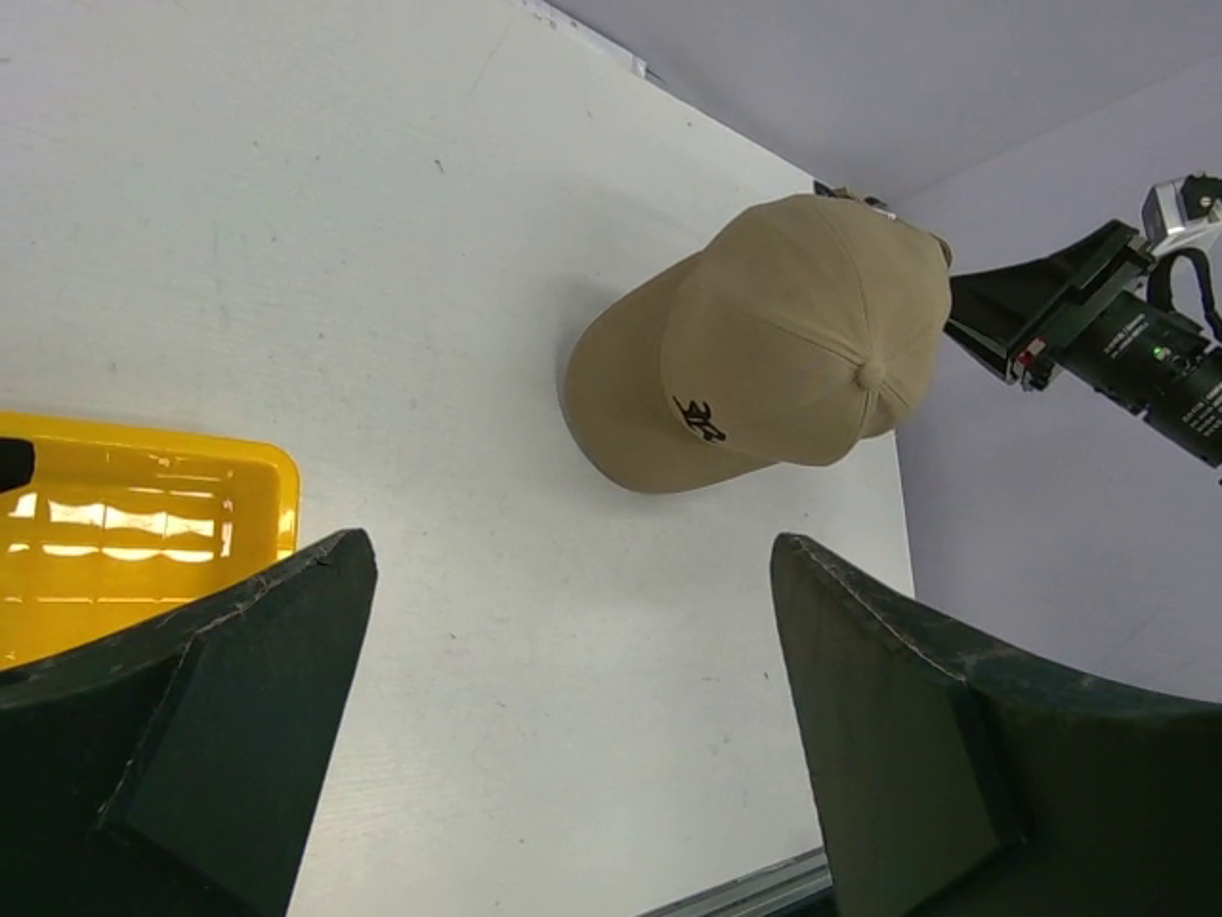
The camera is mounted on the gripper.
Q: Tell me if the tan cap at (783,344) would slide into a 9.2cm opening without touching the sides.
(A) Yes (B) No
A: B
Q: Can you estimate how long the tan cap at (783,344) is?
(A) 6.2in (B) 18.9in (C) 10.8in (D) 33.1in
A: C
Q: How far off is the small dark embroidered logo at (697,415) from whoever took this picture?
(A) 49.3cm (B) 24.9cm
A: A
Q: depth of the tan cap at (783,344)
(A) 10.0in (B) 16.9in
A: B
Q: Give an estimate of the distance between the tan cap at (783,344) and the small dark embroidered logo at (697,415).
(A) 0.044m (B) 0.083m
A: B
